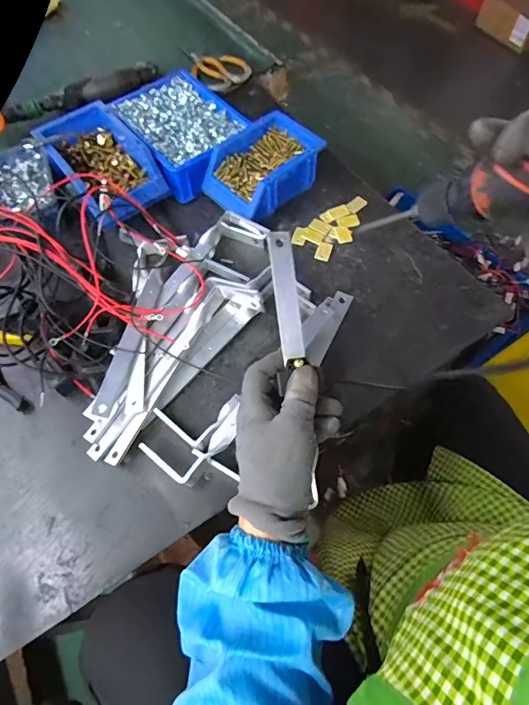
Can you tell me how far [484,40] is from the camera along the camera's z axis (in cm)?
205.1

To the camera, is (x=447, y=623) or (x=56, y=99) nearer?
(x=447, y=623)

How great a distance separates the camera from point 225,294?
0.512m

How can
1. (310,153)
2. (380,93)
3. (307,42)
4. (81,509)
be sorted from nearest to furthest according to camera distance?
(81,509), (310,153), (380,93), (307,42)

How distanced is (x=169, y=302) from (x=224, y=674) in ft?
1.270

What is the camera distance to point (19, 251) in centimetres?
51.3

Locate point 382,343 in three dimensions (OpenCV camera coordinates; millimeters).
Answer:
(145, -11, 504)

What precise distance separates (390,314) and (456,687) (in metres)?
0.394

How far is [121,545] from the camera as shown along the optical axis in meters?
0.409

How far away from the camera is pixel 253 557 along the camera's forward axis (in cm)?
28.1

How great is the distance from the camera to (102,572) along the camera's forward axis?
1.307ft

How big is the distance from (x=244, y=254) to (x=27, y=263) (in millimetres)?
275

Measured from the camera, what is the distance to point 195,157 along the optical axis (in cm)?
58.4

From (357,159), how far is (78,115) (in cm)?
154.8

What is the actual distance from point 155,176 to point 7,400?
359mm

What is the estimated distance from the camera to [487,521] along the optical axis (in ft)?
1.751

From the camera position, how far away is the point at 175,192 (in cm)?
60.7

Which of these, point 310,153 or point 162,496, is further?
point 310,153

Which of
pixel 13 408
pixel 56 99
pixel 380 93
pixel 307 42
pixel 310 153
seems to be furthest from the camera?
pixel 307 42

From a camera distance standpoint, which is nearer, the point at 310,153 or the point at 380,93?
the point at 310,153

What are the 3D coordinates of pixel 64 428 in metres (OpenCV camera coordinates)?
(-0.228, 0.086, 0.467)

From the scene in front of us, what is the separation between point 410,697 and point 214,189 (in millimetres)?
583

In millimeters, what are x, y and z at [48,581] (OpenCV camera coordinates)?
(-207, 219, 393)
